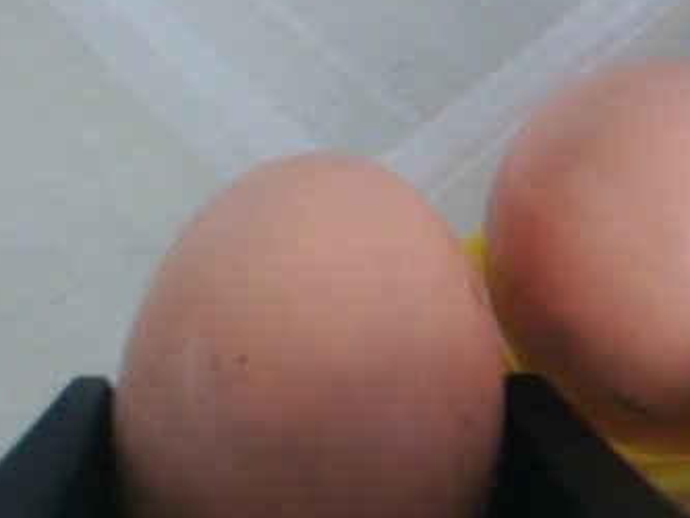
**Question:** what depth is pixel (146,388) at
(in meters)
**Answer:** 0.098 m.

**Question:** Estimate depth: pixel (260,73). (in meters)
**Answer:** 0.230 m.

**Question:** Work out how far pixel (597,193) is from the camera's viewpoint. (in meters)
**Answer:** 0.108 m.

